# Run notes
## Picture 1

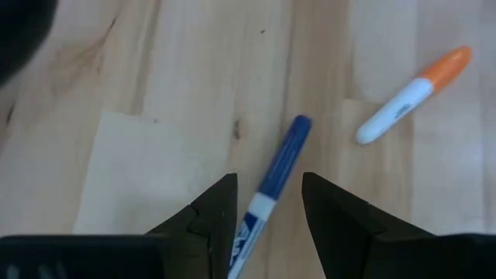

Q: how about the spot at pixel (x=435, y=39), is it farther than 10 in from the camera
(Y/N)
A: N
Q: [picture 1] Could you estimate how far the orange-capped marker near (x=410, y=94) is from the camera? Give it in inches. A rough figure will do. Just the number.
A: 5
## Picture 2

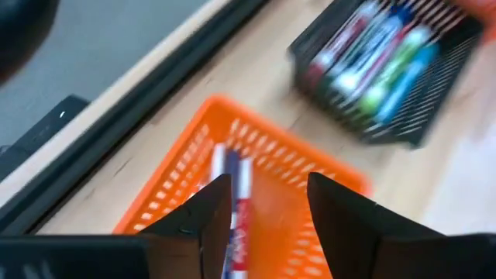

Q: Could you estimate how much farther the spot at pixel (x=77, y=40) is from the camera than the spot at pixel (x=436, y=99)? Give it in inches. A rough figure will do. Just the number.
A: 30
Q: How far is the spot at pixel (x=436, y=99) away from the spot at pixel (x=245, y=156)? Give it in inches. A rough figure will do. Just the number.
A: 6
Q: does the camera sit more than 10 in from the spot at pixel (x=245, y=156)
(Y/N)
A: N
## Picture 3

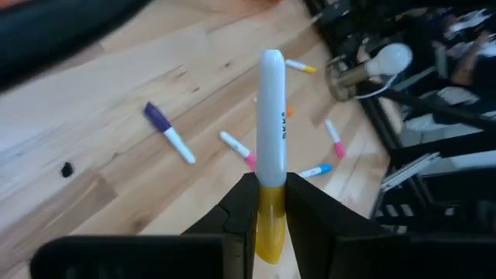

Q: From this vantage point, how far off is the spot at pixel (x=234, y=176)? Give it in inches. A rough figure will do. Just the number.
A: 14
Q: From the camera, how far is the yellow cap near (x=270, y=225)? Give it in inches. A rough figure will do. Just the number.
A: 4
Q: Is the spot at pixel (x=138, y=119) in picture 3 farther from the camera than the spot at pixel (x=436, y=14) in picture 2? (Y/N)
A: Y
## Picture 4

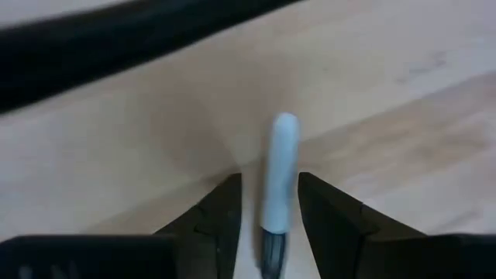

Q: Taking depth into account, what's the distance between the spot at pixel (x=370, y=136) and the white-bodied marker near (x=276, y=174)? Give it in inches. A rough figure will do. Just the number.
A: 2
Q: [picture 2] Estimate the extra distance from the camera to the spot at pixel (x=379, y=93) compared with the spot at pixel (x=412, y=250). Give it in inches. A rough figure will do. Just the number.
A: 6
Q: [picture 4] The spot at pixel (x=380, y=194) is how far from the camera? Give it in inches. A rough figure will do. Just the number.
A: 5
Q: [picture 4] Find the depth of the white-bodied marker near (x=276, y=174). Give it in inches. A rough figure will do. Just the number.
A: 4
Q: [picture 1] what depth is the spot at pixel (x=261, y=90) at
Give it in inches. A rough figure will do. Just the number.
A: 5
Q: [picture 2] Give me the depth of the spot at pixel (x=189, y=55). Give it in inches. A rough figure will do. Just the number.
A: 9
